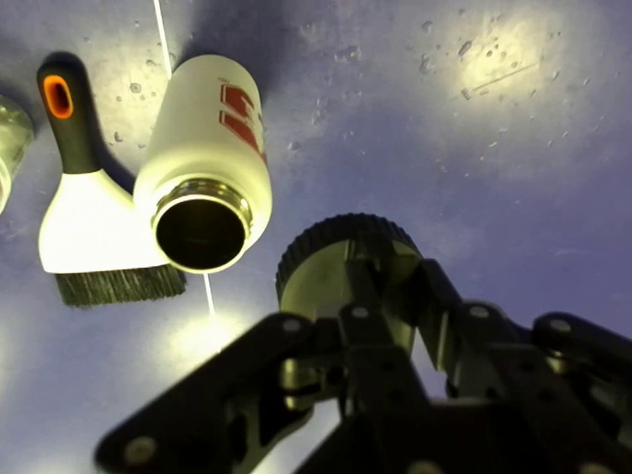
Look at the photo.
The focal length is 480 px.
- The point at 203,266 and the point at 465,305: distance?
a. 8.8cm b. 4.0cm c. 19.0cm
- c
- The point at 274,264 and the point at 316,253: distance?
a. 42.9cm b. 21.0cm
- a
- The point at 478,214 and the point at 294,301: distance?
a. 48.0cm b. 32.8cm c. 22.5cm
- a
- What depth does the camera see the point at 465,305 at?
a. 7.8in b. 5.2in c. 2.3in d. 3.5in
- b
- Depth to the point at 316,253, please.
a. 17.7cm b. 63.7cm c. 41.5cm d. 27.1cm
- a
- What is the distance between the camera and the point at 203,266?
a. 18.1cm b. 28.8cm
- b
